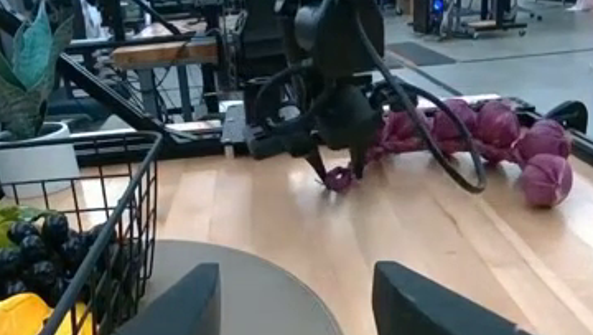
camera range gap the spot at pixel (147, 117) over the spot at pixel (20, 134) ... 10 centimeters
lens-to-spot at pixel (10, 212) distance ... 38 centimeters
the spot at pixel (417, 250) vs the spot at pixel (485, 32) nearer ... the spot at pixel (417, 250)
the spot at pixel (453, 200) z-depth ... 58 centimeters
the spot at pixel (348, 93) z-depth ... 50 centimeters
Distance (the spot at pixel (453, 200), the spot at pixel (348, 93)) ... 18 centimeters
